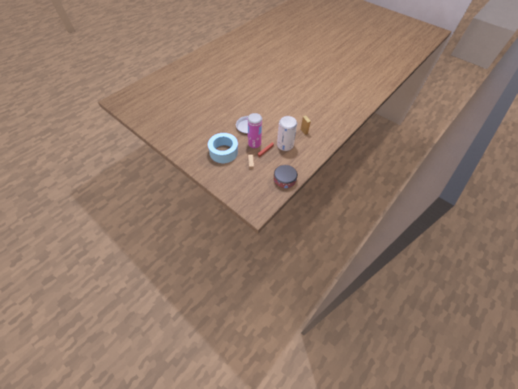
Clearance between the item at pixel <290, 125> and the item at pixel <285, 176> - 0.092m
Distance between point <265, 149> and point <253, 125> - 0.118m
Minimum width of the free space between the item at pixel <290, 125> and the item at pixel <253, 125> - 0.062m
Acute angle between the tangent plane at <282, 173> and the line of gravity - 90°
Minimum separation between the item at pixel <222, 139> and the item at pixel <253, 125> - 0.047m
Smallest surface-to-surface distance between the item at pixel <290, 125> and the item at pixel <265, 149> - 0.012m
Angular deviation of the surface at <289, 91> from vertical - 90°
